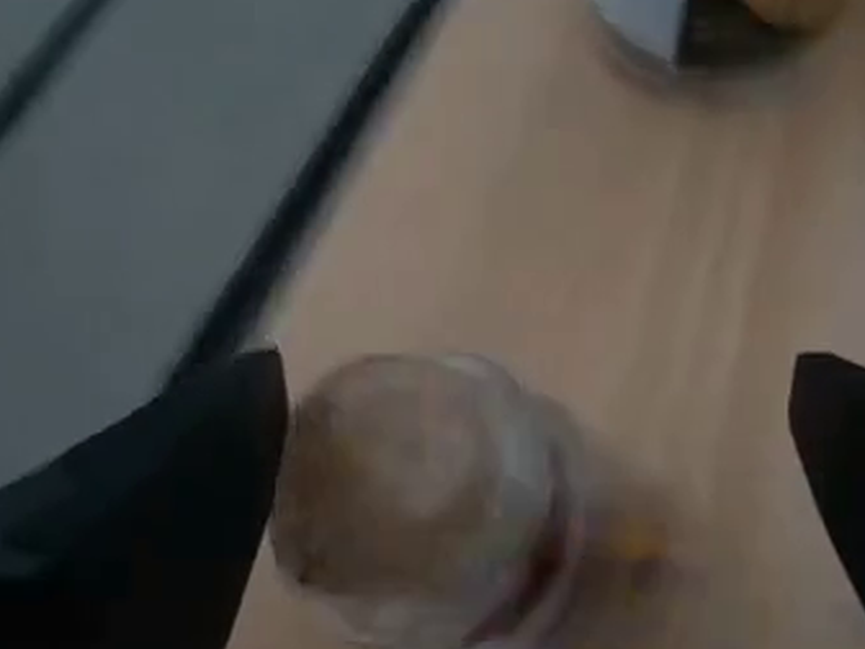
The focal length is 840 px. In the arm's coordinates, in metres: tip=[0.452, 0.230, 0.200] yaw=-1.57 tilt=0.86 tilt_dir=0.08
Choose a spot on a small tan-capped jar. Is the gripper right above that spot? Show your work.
Small tan-capped jar: pixel (423, 524)
Where the gripper would land: (543, 392)
Offset right in the picture ≈ -0.014 m
Offset up in the picture ≈ -0.018 m
Picture right, in the arm's axes = (cos(yaw), sin(yaw)) = (cos(-1.57), sin(-1.57)) = (0.001, -1.000)
Picture up, in the arm's axes = (-sin(yaw), cos(yaw)) = (1.000, 0.001)
Move = offset right · picture right + offset up · picture up = -0.014 · (0.001, -1.000) + (-0.018) · (1.000, 0.001) = (-0.018, 0.014) m
Target = tip + move = (0.452, 0.230) + (-0.018, 0.014) = (0.434, 0.244) m
Length of the move = √((-0.018)² + 0.014²) = 0.023 m
Lined up (within 0.02 m)? 0.023 ≥ 0.02, so no
